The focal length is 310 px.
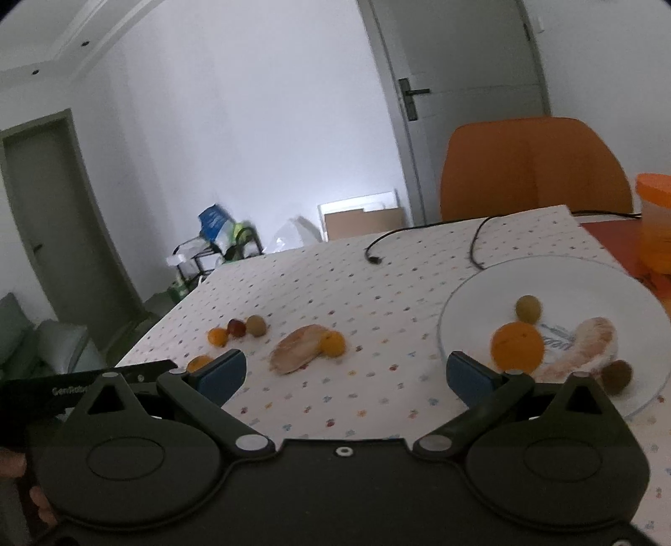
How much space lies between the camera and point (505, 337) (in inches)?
8.32

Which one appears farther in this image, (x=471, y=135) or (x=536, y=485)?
(x=471, y=135)

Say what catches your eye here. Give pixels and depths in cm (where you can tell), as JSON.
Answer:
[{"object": "orange chair", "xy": [533, 167], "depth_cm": 61.8}, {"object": "orange-lidded jar", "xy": [654, 223]}, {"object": "white plate", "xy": [587, 277], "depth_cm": 24.7}]

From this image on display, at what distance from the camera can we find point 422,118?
1476 millimetres

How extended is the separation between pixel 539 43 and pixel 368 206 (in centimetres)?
140.3

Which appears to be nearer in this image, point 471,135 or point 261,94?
point 471,135

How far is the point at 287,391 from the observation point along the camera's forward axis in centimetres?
27.7

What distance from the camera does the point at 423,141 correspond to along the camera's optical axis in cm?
153.7

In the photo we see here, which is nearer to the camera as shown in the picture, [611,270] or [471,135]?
[611,270]

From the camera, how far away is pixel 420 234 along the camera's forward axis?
515mm

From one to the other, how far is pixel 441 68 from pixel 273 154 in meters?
1.094

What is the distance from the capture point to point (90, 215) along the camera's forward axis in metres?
2.017

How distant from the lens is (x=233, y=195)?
76.95 inches

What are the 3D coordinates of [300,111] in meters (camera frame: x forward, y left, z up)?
(1.606, 0.255, 0.952)

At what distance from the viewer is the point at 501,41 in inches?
45.13

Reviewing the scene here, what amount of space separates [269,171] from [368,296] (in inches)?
65.68

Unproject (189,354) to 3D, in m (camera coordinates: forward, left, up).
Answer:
(0.372, 0.207, -0.101)

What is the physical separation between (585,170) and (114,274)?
3.128 meters
